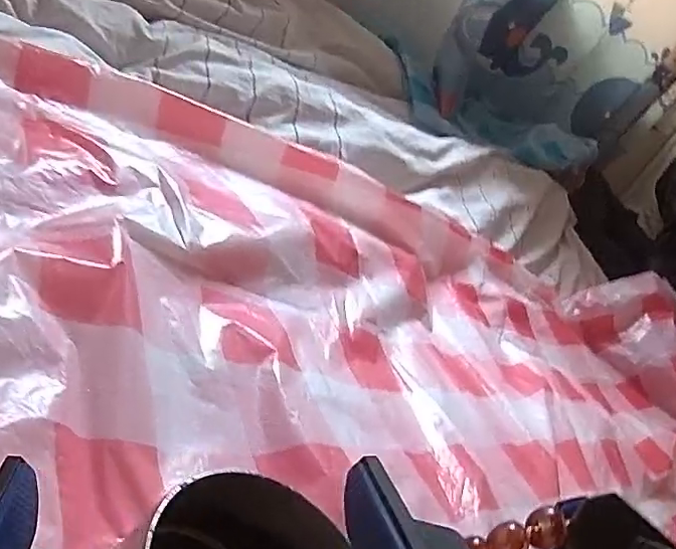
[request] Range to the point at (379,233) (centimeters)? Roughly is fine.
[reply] Roughly 58 cm from the viewpoint.
